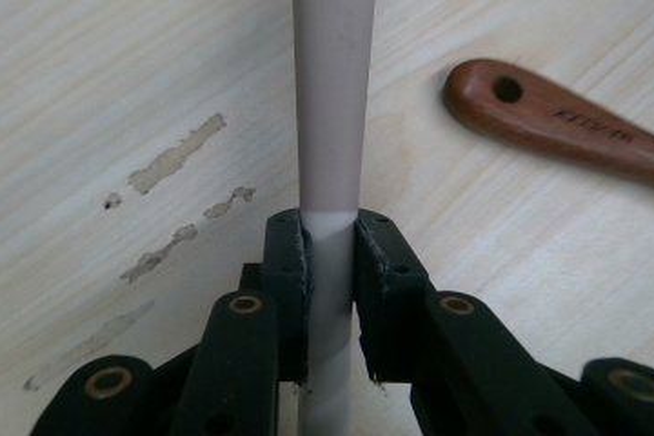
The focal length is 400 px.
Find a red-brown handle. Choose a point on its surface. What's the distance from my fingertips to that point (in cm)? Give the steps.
Where the fingertips would meet: at (326, 244), depth ~ 11.4 cm
Red-brown handle: at (502, 99), depth ~ 12.4 cm
Ahead = object depth - fingertip depth = 12.4 - 11.4 = 1.0 cm
Right of the fingertips ~ 5.7 cm
Down from the fingertips ~ -4.5 cm
Distance = sqrt(ahead**2 + right**2 + down**2) = sqrt(1.0**2 + 5.7**2 + (-4.5)**2) = 7.3 cm
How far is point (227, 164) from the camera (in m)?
0.13
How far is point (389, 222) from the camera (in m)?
0.09
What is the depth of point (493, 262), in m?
0.13
